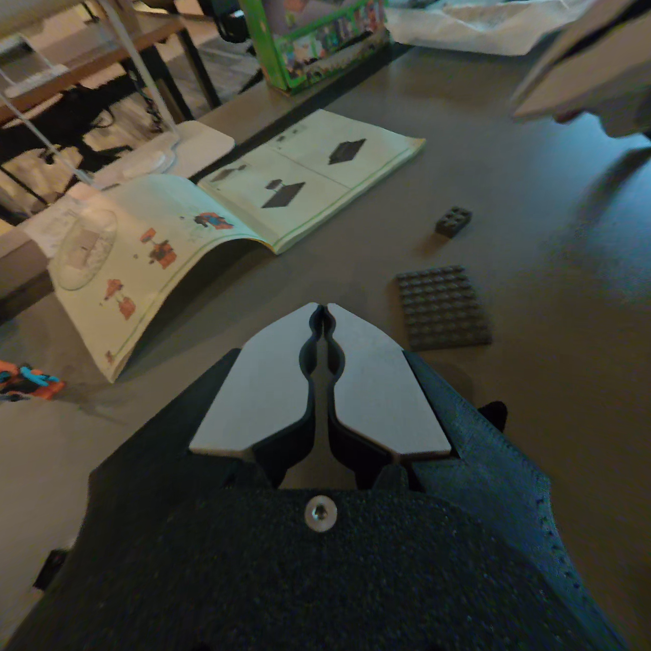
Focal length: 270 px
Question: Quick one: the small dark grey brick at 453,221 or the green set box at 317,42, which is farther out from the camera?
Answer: The green set box.

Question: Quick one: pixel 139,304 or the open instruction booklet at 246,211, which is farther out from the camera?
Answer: The open instruction booklet at 246,211.

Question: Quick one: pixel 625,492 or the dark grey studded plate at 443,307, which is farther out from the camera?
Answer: The dark grey studded plate at 443,307.

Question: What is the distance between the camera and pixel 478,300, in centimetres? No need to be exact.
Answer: 19 centimetres.

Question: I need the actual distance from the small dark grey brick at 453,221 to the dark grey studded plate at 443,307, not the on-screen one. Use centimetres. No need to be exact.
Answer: 8 centimetres.

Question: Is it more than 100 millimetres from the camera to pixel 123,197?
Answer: Yes.

